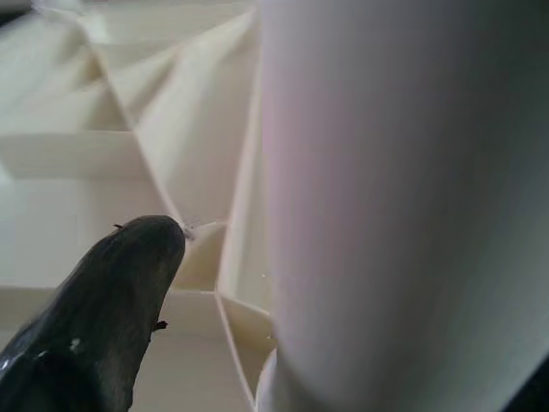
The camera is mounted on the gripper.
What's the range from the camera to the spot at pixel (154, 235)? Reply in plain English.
Measured from the camera, the spot at pixel (154, 235) is 0.081 m away.
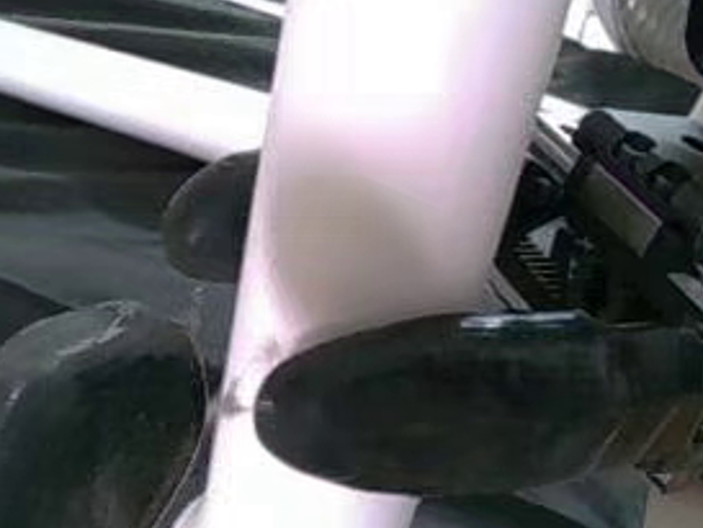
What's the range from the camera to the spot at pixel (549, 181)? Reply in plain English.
Measured from the camera, the spot at pixel (549, 181) is 0.204 m away.
